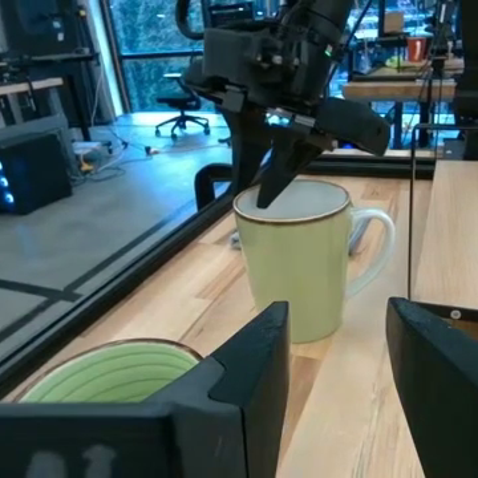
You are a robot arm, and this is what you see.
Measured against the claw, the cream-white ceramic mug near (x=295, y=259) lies left.
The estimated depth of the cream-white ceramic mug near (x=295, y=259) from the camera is 324 mm.
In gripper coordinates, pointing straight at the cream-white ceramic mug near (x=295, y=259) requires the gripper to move down.
